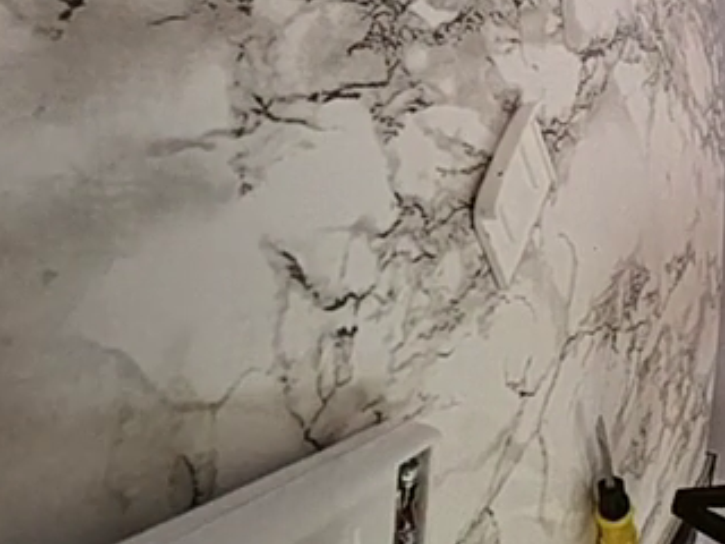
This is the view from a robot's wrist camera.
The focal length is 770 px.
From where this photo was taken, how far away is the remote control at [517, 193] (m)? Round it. 0.22
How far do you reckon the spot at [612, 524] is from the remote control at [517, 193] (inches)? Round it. 7
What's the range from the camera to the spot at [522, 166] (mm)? 221
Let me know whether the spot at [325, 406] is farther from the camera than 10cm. Yes
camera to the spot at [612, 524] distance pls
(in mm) 323
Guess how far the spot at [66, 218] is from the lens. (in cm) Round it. 10
